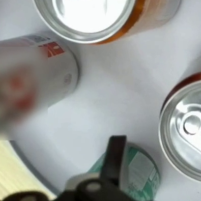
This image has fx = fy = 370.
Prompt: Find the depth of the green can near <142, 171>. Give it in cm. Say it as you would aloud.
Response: Twenty-eight centimetres

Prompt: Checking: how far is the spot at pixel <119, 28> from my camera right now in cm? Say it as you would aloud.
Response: Seventeen centimetres

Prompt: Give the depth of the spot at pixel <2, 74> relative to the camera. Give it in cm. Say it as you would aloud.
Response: Twenty-three centimetres

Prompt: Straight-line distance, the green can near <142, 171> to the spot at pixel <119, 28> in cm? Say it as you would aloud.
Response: Fourteen centimetres

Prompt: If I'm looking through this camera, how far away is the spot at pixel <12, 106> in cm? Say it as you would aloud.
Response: Twenty-three centimetres

